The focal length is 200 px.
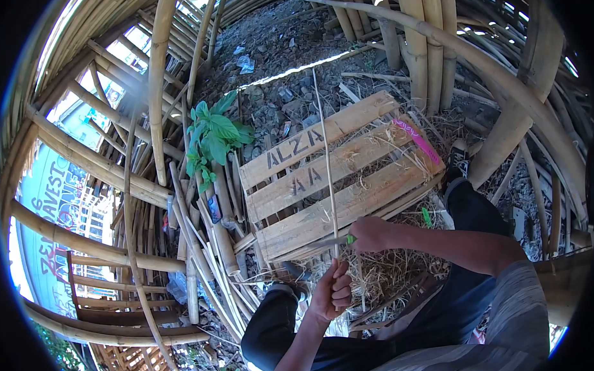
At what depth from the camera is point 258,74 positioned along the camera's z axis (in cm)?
155.0

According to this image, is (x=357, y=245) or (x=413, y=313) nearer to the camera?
(x=357, y=245)

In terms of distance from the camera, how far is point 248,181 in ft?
2.152

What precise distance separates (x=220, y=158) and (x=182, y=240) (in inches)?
22.80

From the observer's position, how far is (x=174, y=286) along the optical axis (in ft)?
3.743

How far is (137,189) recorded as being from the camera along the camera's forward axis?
3.406ft

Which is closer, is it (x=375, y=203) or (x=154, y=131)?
(x=375, y=203)

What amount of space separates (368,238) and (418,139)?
1.113ft

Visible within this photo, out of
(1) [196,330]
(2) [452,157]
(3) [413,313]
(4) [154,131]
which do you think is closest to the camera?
(3) [413,313]

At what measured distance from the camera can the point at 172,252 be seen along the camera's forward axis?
1.299 m

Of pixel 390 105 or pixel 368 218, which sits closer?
pixel 368 218

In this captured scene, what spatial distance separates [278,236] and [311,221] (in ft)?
0.348

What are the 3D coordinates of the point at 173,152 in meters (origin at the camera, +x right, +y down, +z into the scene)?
(-1.118, -0.295, 1.506)

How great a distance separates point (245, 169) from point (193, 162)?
65.4 centimetres

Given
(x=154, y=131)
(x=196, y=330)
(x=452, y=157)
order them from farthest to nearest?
(x=196, y=330), (x=154, y=131), (x=452, y=157)

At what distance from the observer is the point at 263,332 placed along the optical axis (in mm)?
395

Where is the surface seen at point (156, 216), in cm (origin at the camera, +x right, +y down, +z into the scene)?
(-121.2, 27.5, 136.9)

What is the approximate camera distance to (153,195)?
1.141 meters

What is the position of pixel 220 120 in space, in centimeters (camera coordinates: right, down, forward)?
(-42.4, -35.8, 99.6)

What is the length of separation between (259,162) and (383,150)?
1.330ft

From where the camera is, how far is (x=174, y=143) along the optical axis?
1.607 metres

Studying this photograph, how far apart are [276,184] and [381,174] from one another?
316 mm

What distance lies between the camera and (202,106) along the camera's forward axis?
104.4 centimetres
